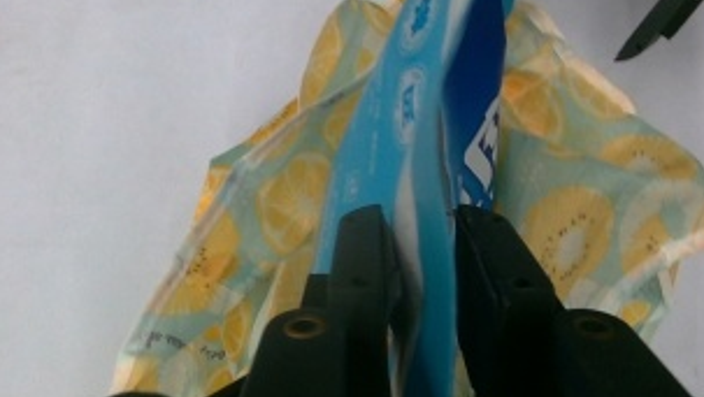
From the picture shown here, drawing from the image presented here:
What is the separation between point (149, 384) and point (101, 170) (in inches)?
7.35

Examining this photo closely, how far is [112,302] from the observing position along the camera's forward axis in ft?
1.02

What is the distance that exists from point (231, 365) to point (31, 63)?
0.27 meters

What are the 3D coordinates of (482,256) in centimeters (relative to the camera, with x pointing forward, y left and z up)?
(8.7, -2.3, -1.0)

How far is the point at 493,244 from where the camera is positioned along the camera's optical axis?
9.1cm

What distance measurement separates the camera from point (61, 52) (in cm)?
34.6

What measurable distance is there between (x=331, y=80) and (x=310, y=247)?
0.241 ft

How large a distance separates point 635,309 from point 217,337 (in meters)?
0.17

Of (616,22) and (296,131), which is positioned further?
(616,22)

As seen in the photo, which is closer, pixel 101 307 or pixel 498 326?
pixel 498 326

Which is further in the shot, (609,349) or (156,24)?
(156,24)

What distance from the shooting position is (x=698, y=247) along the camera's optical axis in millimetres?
201

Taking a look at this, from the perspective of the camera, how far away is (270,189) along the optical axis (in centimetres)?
20.6

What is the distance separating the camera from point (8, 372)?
0.31 meters

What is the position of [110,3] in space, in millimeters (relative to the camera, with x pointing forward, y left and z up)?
(350, 164, 132)

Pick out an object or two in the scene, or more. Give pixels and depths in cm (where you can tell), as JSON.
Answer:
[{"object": "fruit-print bag", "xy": [588, 217], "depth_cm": 18.8}, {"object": "thin blue packet", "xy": [426, 170]}]

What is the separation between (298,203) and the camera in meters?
0.21

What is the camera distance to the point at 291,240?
21.4 centimetres
